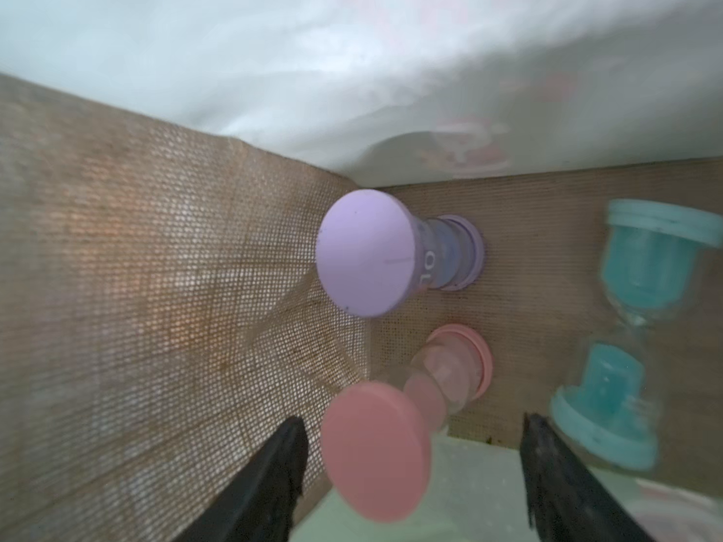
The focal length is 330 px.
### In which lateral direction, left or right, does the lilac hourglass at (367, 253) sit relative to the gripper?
Left, as far as I can tell.

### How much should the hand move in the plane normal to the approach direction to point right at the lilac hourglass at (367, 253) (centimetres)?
Shift 1.6 cm left and 3.7 cm up.

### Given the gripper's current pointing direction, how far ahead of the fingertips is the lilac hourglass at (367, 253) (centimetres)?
Approx. 3.6 cm.

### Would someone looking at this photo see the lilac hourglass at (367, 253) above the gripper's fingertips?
Yes.

